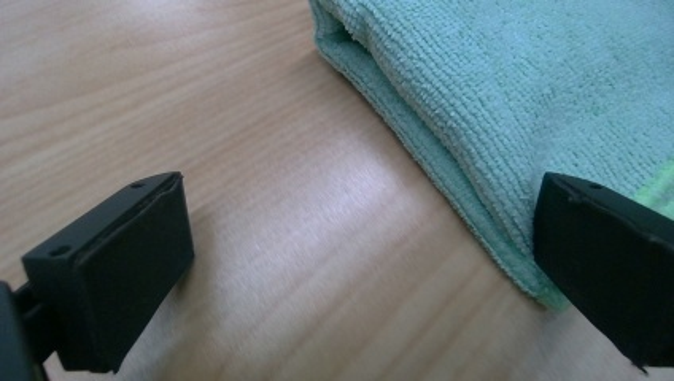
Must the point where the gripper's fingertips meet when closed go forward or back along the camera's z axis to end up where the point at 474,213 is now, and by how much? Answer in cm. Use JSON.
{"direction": "back", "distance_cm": 2.0}

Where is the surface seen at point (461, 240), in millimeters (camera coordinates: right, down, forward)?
(36, 15, 101)

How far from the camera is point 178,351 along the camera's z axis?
8.6 cm

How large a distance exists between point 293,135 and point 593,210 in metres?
0.082

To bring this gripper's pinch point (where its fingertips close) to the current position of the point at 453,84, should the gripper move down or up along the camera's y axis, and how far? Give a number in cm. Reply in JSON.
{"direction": "up", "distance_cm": 2.9}

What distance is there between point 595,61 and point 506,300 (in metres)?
0.079

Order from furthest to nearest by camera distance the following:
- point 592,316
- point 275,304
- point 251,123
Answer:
point 251,123 > point 275,304 > point 592,316

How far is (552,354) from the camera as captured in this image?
90mm

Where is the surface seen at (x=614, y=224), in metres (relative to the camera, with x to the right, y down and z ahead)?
(0.052, 0.006, 0.064)

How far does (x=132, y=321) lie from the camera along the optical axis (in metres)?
0.065

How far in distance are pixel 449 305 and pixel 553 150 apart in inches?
2.06

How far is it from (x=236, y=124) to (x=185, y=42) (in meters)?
0.042

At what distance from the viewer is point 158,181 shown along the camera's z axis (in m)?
0.077

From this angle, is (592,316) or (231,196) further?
(231,196)

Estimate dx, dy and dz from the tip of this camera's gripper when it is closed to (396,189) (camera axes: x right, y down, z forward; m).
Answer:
(0.008, -0.002, -0.005)

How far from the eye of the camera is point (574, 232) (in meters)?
0.073

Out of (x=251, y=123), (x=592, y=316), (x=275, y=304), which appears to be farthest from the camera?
(x=251, y=123)

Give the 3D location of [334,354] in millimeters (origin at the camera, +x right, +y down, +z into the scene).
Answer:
(-1, 42, 87)

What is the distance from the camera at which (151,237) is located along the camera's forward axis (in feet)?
0.229

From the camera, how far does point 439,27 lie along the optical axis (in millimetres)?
94

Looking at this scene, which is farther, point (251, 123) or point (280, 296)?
point (251, 123)

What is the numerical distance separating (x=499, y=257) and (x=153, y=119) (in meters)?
0.113

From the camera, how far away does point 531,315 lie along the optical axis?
0.093m

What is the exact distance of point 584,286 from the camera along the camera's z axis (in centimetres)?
7.1

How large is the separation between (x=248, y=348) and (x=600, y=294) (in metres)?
0.079

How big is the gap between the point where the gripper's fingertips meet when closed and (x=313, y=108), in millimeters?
35
